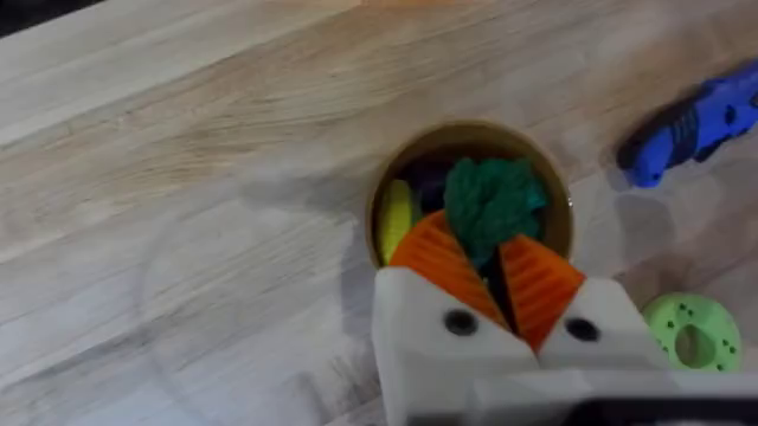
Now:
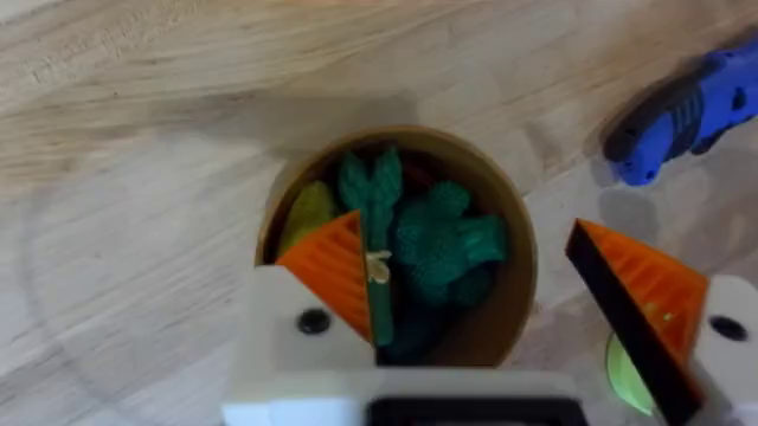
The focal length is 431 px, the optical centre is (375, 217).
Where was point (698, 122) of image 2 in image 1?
[695, 134]
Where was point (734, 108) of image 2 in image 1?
[728, 122]
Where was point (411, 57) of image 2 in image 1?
[452, 92]
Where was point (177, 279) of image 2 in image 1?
[275, 256]
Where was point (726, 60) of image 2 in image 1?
[717, 86]
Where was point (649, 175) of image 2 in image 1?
[655, 178]
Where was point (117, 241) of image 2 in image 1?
[235, 226]
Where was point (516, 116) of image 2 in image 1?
[539, 135]
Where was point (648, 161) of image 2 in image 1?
[652, 166]
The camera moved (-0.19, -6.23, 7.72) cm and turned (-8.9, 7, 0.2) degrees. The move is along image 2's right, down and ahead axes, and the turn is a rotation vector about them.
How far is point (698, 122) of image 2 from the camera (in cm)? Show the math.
In image 1: (695, 134)
Lens distortion: small
With the camera's turn undone = (695, 134) rotated by (8.9, -7, -0.2) degrees = (630, 70)
Disparity in x = 630 - 698 = -68 px
Pixels from centre = 630 - 375 = 255 px
Depth = (focal length * move right - pixels from centre * move ahead) / disparity = (431 * (-0.19) - 255 * 7.72) / (-68) = (-81.89 - 1968.6) / (-68) = -2050.49 / (-68) = 30.2 cm
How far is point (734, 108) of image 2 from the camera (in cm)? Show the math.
In image 1: (728, 122)
Lens distortion: small
With the camera's turn undone = (728, 122) rotated by (8.9, -7, -0.2) degrees = (660, 59)
Disparity in x = 660 - 734 = -74 px
Pixels from centre = 660 - 375 = 285 px
Depth = (focal length * move right - pixels from centre * move ahead) / disparity = (431 * (-0.19) - 285 * 7.72) / (-74) = (-81.89 - 2200.2) / (-74) = -2282.09 / (-74) = 30.8 cm
